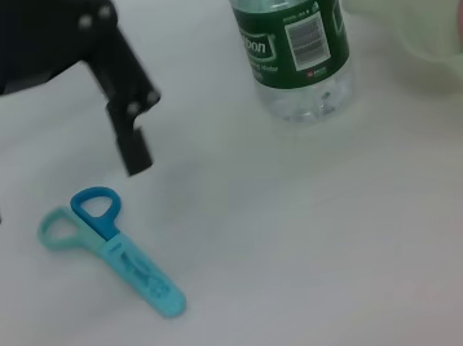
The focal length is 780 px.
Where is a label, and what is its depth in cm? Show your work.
Location: (295, 44)
Edge pixels: (247, 55), (344, 25)
Span in pixels = √((344 - 247)² + (55 - 25)²) = 102 px
True span ≈ 5.7 cm
Depth = focal length × true span / span in pixels = 780 × 5.7 / 102 = 43.6 cm
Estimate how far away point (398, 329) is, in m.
0.34
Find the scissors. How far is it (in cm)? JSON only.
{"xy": [97, 234], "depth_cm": 44.1}
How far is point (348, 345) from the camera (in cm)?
34.1
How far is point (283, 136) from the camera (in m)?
0.47
